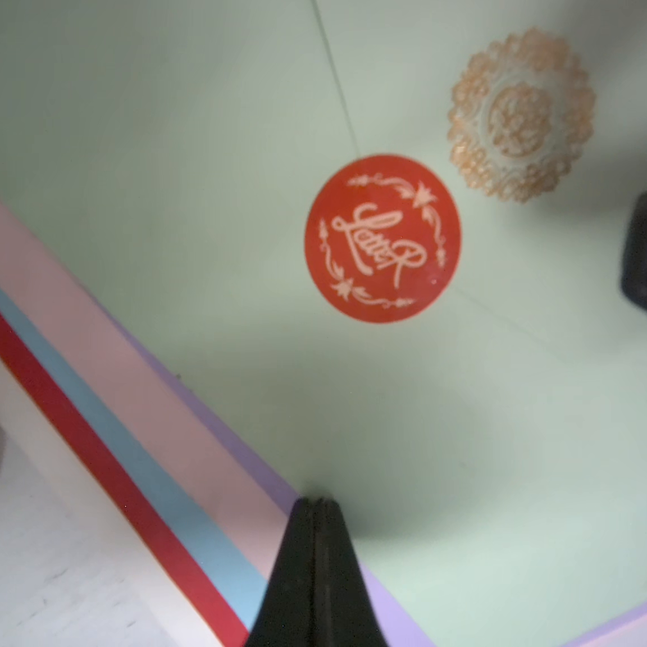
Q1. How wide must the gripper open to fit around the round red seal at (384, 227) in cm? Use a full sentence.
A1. The physical width of the round red seal at (384, 227) comes out to 3.3 cm.

